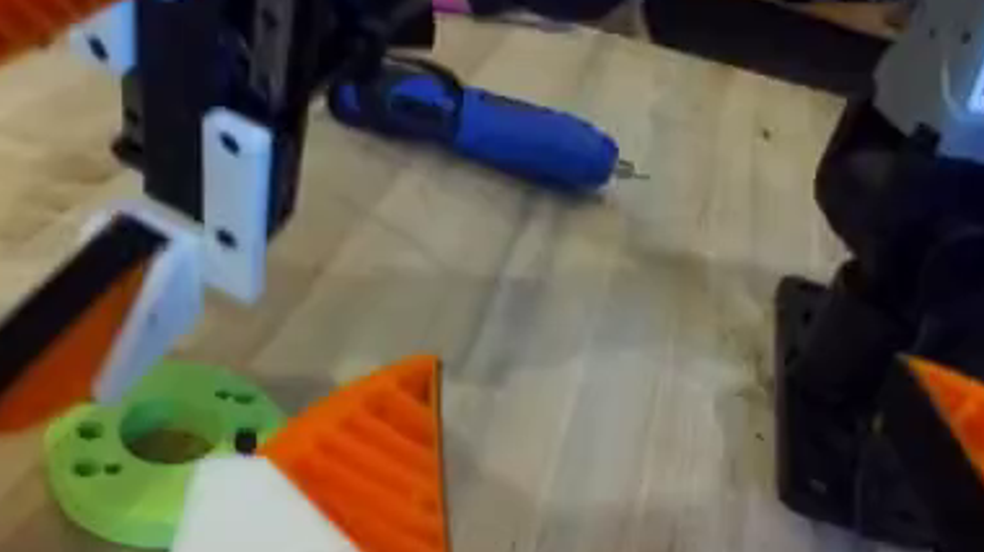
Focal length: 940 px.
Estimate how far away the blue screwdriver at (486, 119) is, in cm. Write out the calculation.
Real size: about 4.3 cm
Opposite edges: (474, 159), (494, 95)
Apparent size = sqrt((494 - 474)^2 + (159 - 95)^2) = 67 px
Depth = focal length * real size / apparent size = 940 * 4.3 / 67 = 60.3 cm
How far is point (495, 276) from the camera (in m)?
0.528
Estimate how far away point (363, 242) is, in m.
0.529
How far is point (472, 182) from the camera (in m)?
0.611
